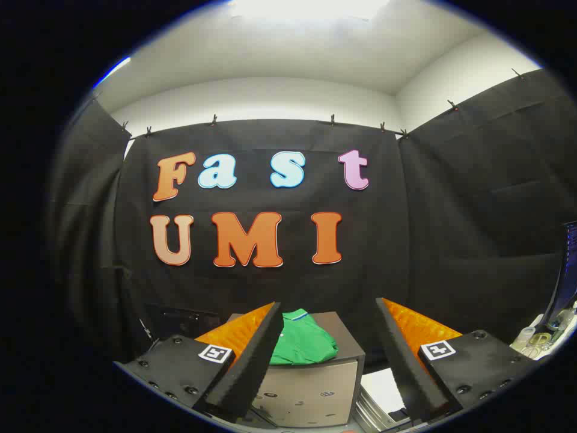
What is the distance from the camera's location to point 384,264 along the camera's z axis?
3.601 ft

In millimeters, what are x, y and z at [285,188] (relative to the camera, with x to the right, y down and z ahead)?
(-19, -191, 1157)

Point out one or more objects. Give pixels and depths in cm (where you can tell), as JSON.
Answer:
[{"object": "brown box", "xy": [318, 373]}, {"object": "green garment", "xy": [302, 344], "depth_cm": 40.7}]

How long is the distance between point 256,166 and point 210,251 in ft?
2.14

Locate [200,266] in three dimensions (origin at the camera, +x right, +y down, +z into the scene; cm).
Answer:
(-55.2, 33.3, 105.6)

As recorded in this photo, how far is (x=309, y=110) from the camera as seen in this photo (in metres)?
1.38

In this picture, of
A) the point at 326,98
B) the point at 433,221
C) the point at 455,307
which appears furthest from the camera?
the point at 326,98

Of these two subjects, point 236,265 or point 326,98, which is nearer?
point 236,265

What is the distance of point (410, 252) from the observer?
111.4cm

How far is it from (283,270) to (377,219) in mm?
693

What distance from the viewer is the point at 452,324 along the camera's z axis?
0.62 metres

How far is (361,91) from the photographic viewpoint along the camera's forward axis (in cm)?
149.8

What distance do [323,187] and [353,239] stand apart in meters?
0.41

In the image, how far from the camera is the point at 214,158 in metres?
1.18

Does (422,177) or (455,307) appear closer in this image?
(455,307)

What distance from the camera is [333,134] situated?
4.092ft

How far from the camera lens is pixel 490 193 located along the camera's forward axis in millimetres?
560

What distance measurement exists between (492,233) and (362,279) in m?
0.84
